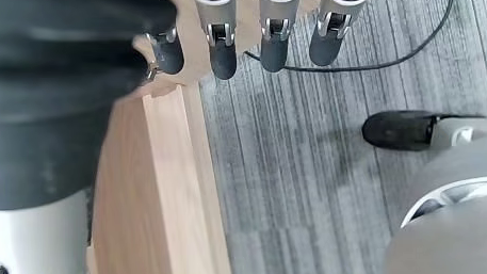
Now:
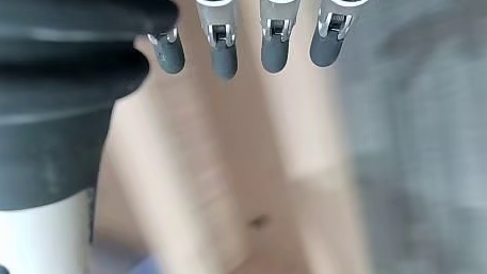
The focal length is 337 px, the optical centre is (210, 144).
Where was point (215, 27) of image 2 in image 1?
on the gripper
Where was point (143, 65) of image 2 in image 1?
on the gripper
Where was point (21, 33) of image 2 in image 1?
on the gripper
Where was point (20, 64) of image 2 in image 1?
on the gripper
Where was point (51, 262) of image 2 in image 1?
on the gripper
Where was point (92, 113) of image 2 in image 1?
on the gripper
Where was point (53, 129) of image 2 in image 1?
on the gripper
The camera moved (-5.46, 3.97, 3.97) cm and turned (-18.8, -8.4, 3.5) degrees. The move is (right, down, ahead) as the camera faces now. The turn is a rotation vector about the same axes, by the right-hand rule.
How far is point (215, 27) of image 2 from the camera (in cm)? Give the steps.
In image 1: it moves with the camera, so can't triangulate
Depth ≈ 15.8 cm
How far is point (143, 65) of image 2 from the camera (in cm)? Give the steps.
In image 1: it moves with the camera, so can't triangulate
Depth ≈ 6.6 cm
